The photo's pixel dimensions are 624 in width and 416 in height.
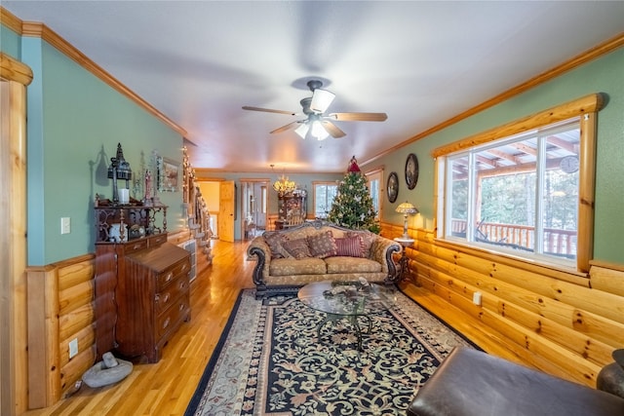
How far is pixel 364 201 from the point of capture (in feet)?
18.0

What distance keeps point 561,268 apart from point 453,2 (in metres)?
2.18

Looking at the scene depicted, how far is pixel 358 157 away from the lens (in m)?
6.75

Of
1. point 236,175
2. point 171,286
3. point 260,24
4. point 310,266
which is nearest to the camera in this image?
point 260,24

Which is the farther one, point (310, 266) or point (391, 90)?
point (310, 266)

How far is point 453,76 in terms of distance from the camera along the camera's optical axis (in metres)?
2.41

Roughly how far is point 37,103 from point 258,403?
98.2 inches

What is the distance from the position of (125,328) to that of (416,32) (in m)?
3.18

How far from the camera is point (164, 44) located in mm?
1928

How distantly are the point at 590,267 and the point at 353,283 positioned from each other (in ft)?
6.55

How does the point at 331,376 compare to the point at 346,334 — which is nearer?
the point at 331,376

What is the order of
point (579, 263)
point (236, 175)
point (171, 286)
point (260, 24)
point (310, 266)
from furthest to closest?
point (236, 175) > point (310, 266) > point (171, 286) > point (579, 263) > point (260, 24)

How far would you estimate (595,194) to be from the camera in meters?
2.02

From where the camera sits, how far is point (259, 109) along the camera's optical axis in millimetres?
2416

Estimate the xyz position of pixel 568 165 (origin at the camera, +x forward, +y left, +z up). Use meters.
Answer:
(2.33, -2.21, 0.37)

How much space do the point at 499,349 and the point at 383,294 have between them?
1.14 m

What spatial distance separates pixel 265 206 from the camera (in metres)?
9.84

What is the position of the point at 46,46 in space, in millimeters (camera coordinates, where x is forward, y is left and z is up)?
(1841, 1802, 1098)

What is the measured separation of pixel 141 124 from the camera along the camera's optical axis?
3100 millimetres

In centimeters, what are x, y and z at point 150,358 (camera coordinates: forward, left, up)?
(230, 137, -127)

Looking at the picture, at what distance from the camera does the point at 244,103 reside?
10.00 ft

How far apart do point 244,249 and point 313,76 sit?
244 inches

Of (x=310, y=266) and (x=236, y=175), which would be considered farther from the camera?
(x=236, y=175)
